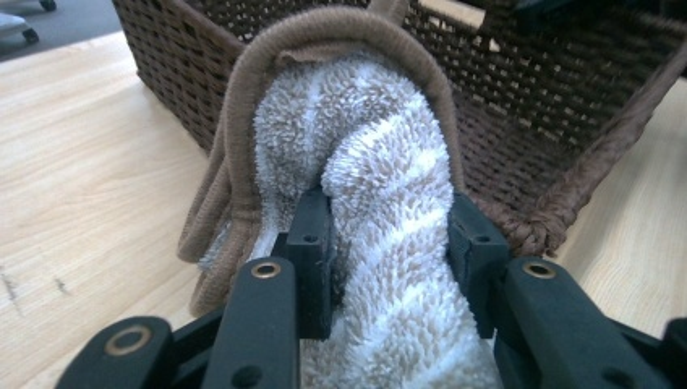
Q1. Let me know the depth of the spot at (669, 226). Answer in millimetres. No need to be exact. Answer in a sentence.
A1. The depth at the spot at (669, 226) is 278 millimetres.

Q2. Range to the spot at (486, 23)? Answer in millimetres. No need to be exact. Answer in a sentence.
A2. The spot at (486, 23) appears at a camera distance of 328 millimetres.

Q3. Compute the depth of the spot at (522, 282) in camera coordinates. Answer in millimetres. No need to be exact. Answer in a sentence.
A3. Measured from the camera, the spot at (522, 282) is 68 millimetres away.

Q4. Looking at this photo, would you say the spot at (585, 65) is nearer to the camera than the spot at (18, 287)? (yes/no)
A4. No

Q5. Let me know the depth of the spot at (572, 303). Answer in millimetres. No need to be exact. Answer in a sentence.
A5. Looking through the camera, the spot at (572, 303) is about 61 millimetres away.

